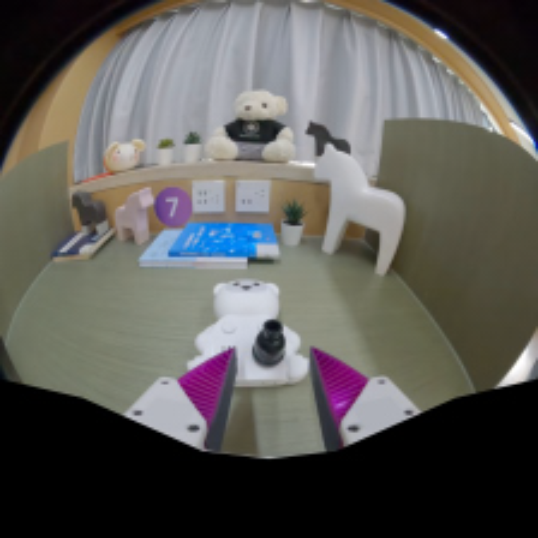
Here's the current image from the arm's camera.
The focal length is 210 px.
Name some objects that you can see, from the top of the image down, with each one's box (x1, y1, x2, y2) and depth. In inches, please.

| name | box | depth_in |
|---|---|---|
| white bear-shaped object | [204, 89, 295, 163] | 19.6 |
| black horse figurine | [305, 120, 351, 156] | 20.2 |
| small potted plant | [183, 132, 202, 163] | 20.3 |
| small potted plant | [159, 139, 175, 166] | 21.3 |
| white bear-shaped object | [103, 139, 147, 173] | 18.1 |
| white horse figurine | [315, 144, 406, 276] | 16.3 |
| white electrical outlet | [235, 180, 271, 214] | 20.4 |
| white electrical outlet | [192, 180, 226, 214] | 20.1 |
| purple round number sign | [154, 187, 192, 228] | 20.5 |
| pink horse figurine | [115, 187, 154, 245] | 18.1 |
| small potted plant | [281, 199, 307, 245] | 20.1 |
| blue book | [168, 223, 279, 259] | 18.3 |
| light blue book | [139, 228, 247, 269] | 16.6 |
| white bear-shaped object | [187, 279, 310, 387] | 10.0 |
| black cylindrical plastic part | [252, 319, 286, 365] | 7.2 |

